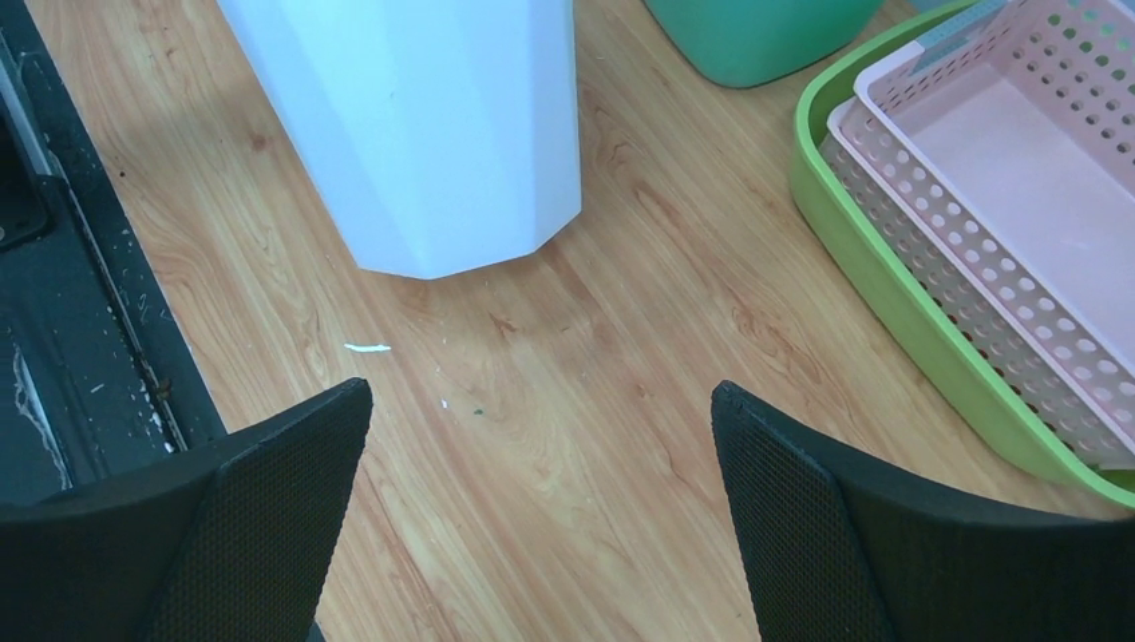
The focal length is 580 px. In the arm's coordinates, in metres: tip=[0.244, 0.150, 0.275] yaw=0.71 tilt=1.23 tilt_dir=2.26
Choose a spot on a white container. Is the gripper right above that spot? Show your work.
White container: pixel (419, 90)
Going straight down, the gripper lands at: (531, 482)
Offset right in the picture ~ -0.058 m
Offset up in the picture ~ 0.164 m
Picture right, in the arm's axes = (cos(yaw), sin(yaw)) = (cos(0.71), sin(0.71)) = (0.758, 0.652)
Picture up, in the arm's axes = (-sin(yaw), cos(yaw)) = (-0.652, 0.758)
Move = offset right * picture right + offset up * picture up = -0.058 * (0.758, 0.652) + 0.164 * (-0.652, 0.758) = (-0.151, 0.086) m
Target = tip + move = (0.244, 0.150) + (-0.151, 0.086) = (0.093, 0.236) m
Length of the move = sqrt((-0.151)**2 + 0.086**2) = 0.174 m
Lined up (within 0.02 m)? 0.174 >= 0.02, so no
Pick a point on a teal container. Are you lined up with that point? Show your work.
Teal container: pixel (746, 40)
Going straight down, the gripper lands at: (531, 482)
Offset right in the picture ~ 0.161 m
Offset up in the picture ~ 0.330 m
Picture right, in the arm's axes = (cos(yaw), sin(yaw)) = (cos(0.71), sin(0.71)) = (0.758, 0.652)
Picture up, in the arm's axes = (-sin(yaw), cos(yaw)) = (-0.652, 0.758)
Move = offset right * picture right + offset up * picture up = 0.161 * (0.758, 0.652) + 0.330 * (-0.652, 0.758) = (-0.093, 0.355) m
Target = tip + move = (0.244, 0.150) + (-0.093, 0.355) = (0.151, 0.505) m
Length of the move = sqrt((-0.093)**2 + 0.355**2) = 0.367 m
Lined up (within 0.02 m)? 0.367 >= 0.02, so no
